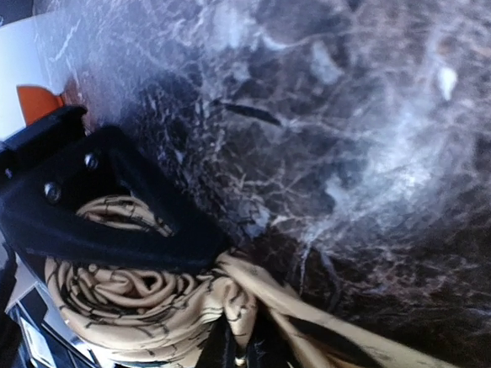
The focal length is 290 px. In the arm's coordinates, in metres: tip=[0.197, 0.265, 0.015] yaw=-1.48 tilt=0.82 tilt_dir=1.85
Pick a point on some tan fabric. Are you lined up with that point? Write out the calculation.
Tan fabric: at (142, 316)
Spot straight below the gripper: (241, 320)
Gap right in the picture ~ -0.016 m
Gap up in the picture ~ 0.014 m
Picture right, in the arm's axes = (cos(yaw), sin(yaw)) = (cos(-1.48), sin(-1.48)) = (0.091, -0.996)
Picture up, in the arm's axes = (-sin(yaw), cos(yaw)) = (0.996, 0.091)
Move = gap right * picture right + gap up * picture up = -0.016 * (0.091, -0.996) + 0.014 * (0.996, 0.091) = (0.012, 0.017) m
Target = tip + move = (0.197, 0.265) + (0.012, 0.017) = (0.209, 0.282) m
Distance to move = sqrt(0.012**2 + 0.017**2) = 0.021 m
Lined up (within 0.02 m)? 0.021 >= 0.02, so no
